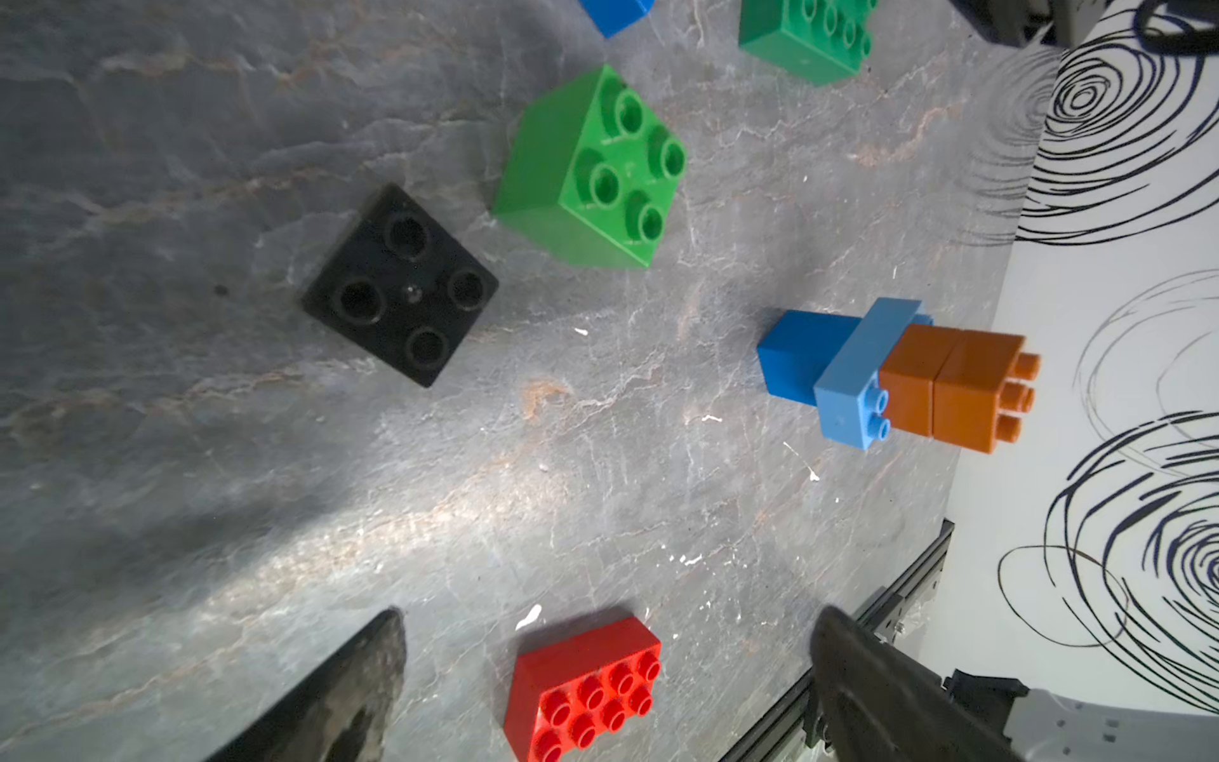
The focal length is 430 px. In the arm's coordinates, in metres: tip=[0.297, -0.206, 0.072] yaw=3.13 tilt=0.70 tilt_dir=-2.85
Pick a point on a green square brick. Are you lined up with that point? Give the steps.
Green square brick: at (594, 170)
Going straight down, the gripper lands at: (486, 503)
Gap right in the image ≈ 0.014 m
Gap up in the image ≈ 0.091 m
Image right, in the arm's axes = (cos(yaw), sin(yaw)) = (cos(3.13), sin(3.13)) = (-1.000, 0.012)
Image up, in the arm's axes = (-sin(yaw), cos(yaw)) = (-0.012, -1.000)
Move = gap right × image right + gap up × image up = 0.014 × (-1.000, 0.012) + 0.091 × (-0.012, -1.000) = (-0.015, -0.091) m
New position = tip + move = (0.297, -0.206) + (-0.015, -0.091) = (0.282, -0.297) m
Length of the move = √((-0.015)² + (-0.091)²) = 0.092 m
Lined up (within 0.02 m)? 0.092 ≥ 0.02, so no
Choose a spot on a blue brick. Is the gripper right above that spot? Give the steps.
Blue brick: at (852, 401)
Going straight down, the gripper lands at: (486, 503)
Gap right in the image ≈ 0.136 m
Gap up in the image ≈ 0.021 m
Image right, in the arm's axes = (cos(yaw), sin(yaw)) = (cos(3.13), sin(3.13)) = (-1.000, 0.012)
Image up, in the arm's axes = (-sin(yaw), cos(yaw)) = (-0.012, -1.000)
Move = gap right × image right + gap up × image up = 0.136 × (-1.000, 0.012) + 0.021 × (-0.012, -1.000) = (-0.136, -0.019) m
New position = tip + move = (0.297, -0.206) + (-0.136, -0.019) = (0.161, -0.225) m
Length of the move = √((-0.136)² + (-0.019)²) = 0.137 m
Lined up (within 0.02 m)? 0.137 ≥ 0.02, so no
